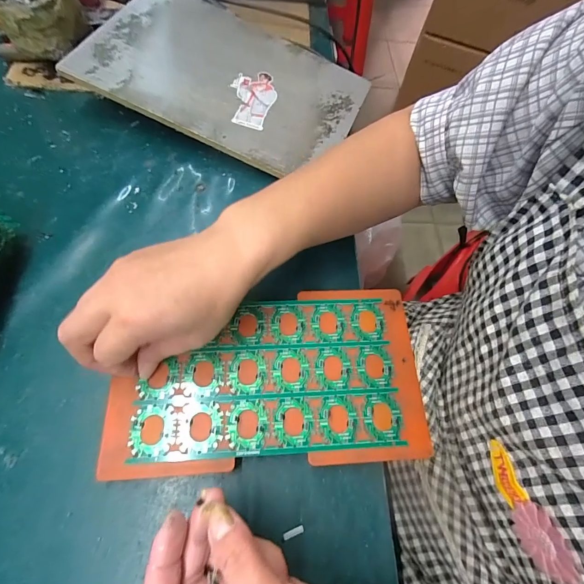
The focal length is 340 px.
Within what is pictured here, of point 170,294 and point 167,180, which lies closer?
point 170,294

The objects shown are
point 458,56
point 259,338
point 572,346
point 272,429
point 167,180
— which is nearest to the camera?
point 572,346

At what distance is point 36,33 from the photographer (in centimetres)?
38.5

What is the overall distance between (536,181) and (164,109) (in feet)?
1.146

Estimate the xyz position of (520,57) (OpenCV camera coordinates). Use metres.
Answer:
(0.147, -0.150, 0.222)

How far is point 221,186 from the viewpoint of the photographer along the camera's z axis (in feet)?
1.233

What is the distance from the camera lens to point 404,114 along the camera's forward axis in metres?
0.307

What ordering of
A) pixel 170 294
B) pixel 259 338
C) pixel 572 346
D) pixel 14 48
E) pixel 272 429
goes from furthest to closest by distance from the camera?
pixel 14 48, pixel 259 338, pixel 272 429, pixel 170 294, pixel 572 346

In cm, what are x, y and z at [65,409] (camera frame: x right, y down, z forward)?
(-17.5, 9.1, 26.5)

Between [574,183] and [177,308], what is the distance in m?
0.246

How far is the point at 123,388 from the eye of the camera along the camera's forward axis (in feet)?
0.861

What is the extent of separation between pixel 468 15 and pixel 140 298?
152.2 cm

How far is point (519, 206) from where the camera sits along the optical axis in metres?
0.227

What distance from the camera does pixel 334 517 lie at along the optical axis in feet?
0.788

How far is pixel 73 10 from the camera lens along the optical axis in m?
0.390

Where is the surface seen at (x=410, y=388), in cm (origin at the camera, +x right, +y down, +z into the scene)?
(9.6, 7.8, 27.1)

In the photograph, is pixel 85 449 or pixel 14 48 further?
pixel 14 48

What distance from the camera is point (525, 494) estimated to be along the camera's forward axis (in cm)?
18.8

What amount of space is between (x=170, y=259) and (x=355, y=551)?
23.6 cm

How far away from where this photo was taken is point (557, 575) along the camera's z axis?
174mm

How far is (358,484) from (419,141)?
0.926 feet

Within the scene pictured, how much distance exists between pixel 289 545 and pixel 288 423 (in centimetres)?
8.0
